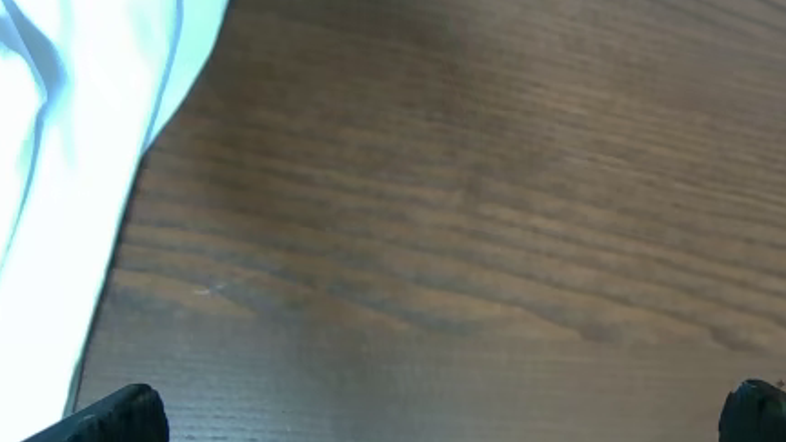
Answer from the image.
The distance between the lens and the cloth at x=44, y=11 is 222 millimeters.
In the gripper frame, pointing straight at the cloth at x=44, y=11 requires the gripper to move up.
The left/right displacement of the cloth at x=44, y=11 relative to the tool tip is 153 millimeters to the left.
